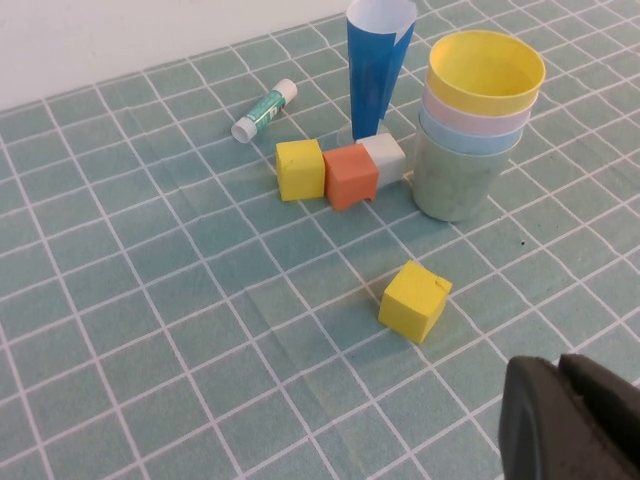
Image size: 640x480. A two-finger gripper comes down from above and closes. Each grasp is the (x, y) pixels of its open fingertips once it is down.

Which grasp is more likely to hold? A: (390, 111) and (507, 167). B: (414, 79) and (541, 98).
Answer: B

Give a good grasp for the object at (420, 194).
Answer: [[414, 81], [542, 110]]

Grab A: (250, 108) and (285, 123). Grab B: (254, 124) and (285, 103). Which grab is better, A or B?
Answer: A

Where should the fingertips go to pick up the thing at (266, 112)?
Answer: [[235, 115], [298, 120]]

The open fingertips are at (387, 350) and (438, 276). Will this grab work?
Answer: Yes

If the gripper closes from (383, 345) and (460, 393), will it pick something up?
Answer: No

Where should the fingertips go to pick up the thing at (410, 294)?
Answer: [[377, 290], [448, 331]]

